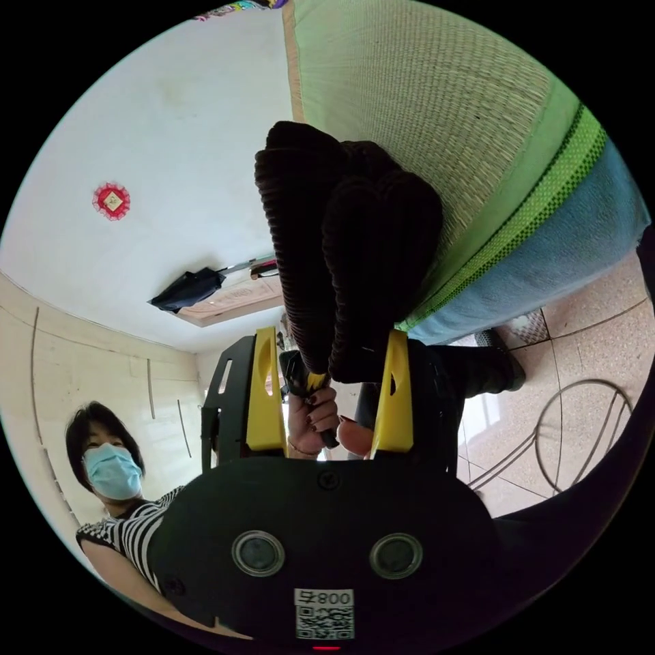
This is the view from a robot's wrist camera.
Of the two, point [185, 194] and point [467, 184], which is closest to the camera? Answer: Point [467, 184]
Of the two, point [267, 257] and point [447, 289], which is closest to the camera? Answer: Point [447, 289]
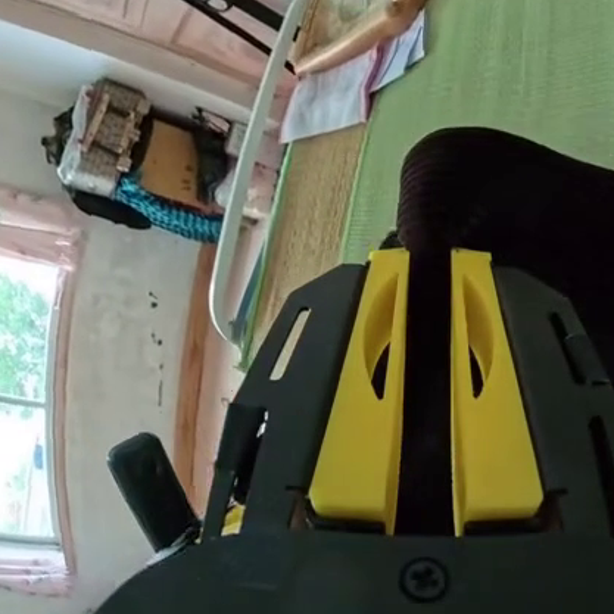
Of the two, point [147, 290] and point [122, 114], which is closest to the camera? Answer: Point [122, 114]
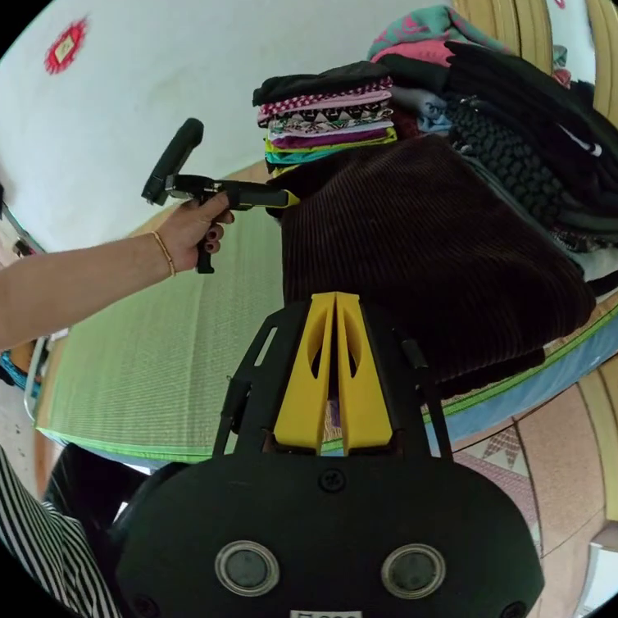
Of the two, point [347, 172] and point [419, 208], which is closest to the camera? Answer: Point [419, 208]
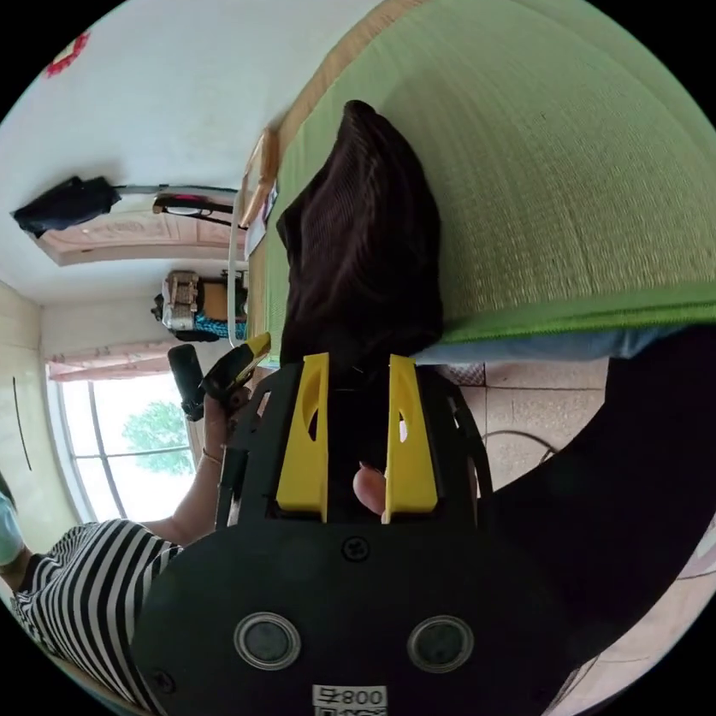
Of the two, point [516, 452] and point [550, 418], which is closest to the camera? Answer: Point [550, 418]
